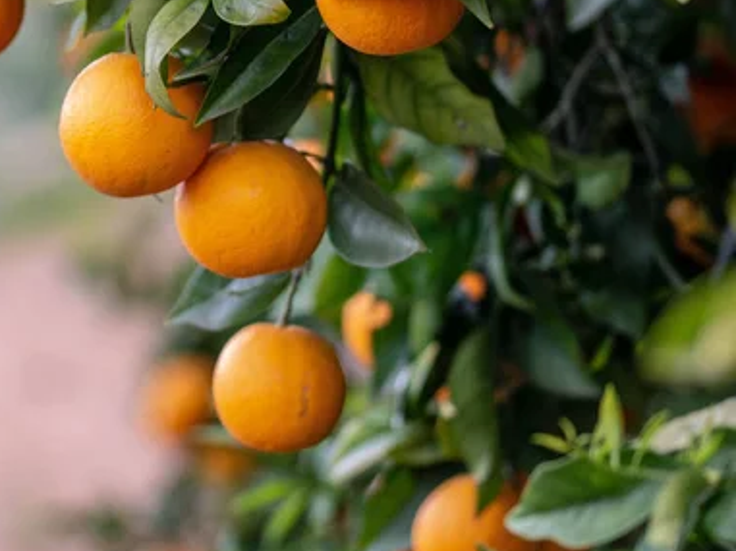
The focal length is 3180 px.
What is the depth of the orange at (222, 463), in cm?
318.0
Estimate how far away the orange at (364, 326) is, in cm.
181.7
